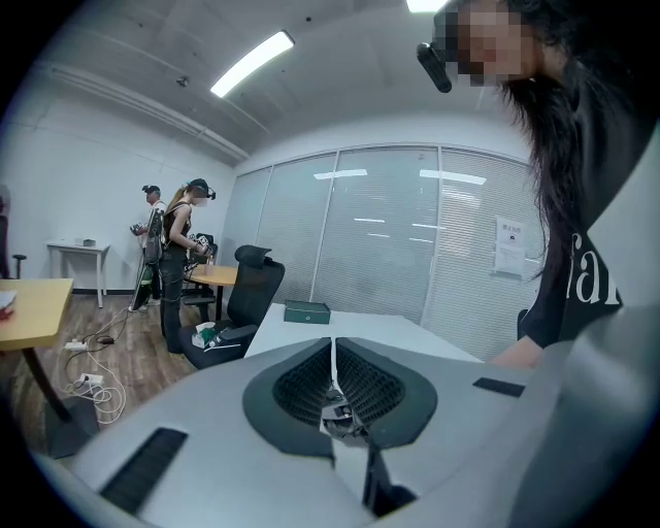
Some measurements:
Operator: How far away does the surface at (x=442, y=318) sit from the point where this was shot?
Robot: Roughly 1048 mm from the viewpoint.
Operator: What's the spatial distance between the surface at (x=444, y=146) and the surface at (x=266, y=281)?
Robot: About 1940 mm.
Operator: How far is the surface at (x=467, y=289) located from the surface at (x=376, y=257)?
Robot: My estimate is 796 mm.
Operator: Estimate the distance from the camera to the surface at (x=266, y=281).
Robot: Close to 1016 mm.
Operator: How long would a straight line from the surface at (x=376, y=198) to the surface at (x=442, y=318) be?
Robot: Somewhere around 1180 mm.
Operator: At what distance from the camera does the surface at (x=376, y=198) appear?
Robot: The depth is 1352 mm.
